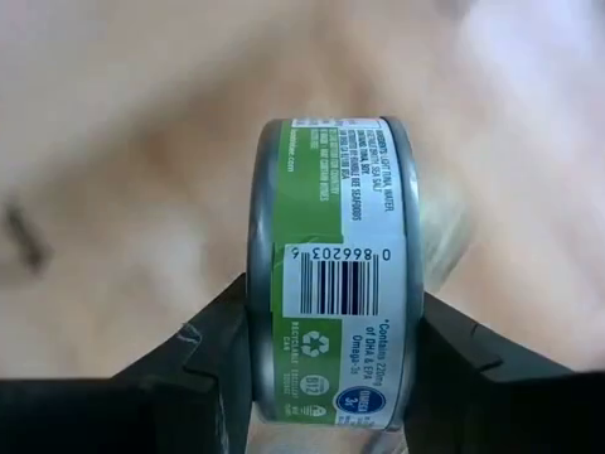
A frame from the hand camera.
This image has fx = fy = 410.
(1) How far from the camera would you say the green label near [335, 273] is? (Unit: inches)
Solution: 3.0 inches
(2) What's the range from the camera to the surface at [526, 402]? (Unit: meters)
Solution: 0.052 meters
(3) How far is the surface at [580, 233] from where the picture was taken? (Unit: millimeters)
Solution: 352 millimeters
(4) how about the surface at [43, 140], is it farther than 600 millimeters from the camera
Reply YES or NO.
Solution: NO
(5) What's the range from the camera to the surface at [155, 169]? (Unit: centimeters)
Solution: 31.2 centimeters
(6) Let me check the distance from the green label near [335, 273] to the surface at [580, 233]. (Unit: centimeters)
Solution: 35.6 centimeters
